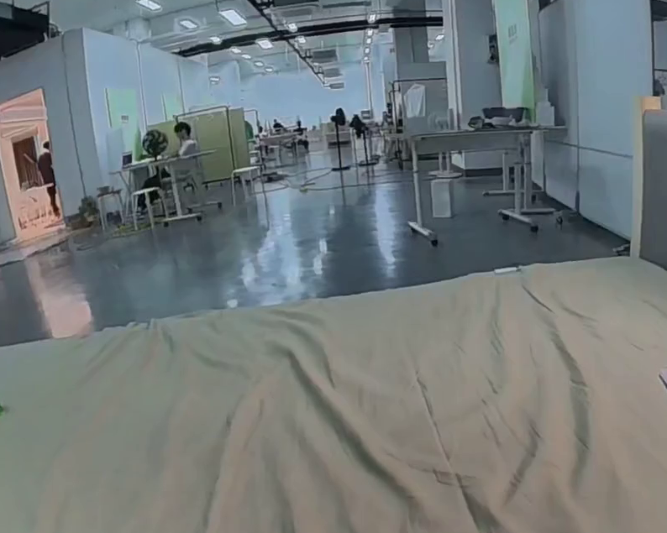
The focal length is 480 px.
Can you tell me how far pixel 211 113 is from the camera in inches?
255.03

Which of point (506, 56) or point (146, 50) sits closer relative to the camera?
point (506, 56)

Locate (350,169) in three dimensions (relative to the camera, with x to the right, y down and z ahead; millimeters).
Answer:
(222, -1389, 6744)

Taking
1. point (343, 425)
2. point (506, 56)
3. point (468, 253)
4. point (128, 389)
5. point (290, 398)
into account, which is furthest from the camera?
point (506, 56)

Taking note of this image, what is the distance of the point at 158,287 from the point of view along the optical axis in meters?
3.22

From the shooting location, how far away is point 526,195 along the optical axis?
3563 millimetres

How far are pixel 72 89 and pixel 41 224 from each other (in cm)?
205.7

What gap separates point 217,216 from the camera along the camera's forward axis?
537.6 cm

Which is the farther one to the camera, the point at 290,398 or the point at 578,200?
the point at 578,200

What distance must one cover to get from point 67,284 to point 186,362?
3.72 meters

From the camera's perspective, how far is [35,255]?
17.689 ft

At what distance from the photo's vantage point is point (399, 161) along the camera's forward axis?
685.8 cm

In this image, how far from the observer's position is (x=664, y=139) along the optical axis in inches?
32.01

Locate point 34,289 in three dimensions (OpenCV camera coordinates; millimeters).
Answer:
(-2804, 120, 3949)

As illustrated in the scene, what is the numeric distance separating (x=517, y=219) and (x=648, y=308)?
276.4 cm

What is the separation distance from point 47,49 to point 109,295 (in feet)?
16.80

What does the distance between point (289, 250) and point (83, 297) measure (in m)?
1.62

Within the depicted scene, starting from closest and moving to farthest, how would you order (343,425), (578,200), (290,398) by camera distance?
1. (343,425)
2. (290,398)
3. (578,200)

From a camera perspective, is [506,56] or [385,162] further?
[385,162]

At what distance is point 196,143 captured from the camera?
6296 mm

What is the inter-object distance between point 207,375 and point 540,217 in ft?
11.00

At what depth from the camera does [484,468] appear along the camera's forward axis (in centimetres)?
44.4

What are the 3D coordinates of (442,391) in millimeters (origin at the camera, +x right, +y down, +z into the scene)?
(141, 163, 596)
